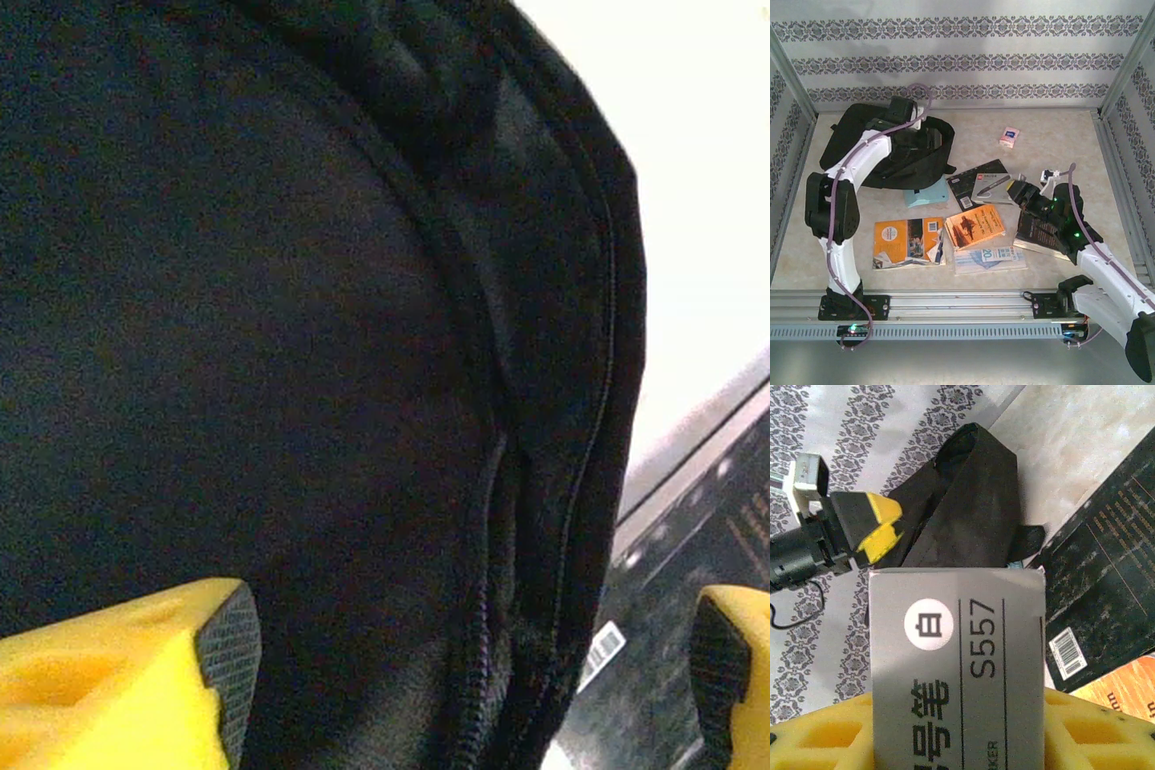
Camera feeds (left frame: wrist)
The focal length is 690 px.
Quick one: lateral offset from the jaws to the student bag seen at (182, 289) (cm)? Left by 7.5 centimeters.
Along the gripper's pointing direction, how far is the fingertip plane from the student bag seen at (182, 289) (cm)? 9.8 centimeters.
What vertical jog, in the gripper frame, puts the fingertips in line with the student bag seen at (182, 289) (cm)? Up by 1.1 centimeters.
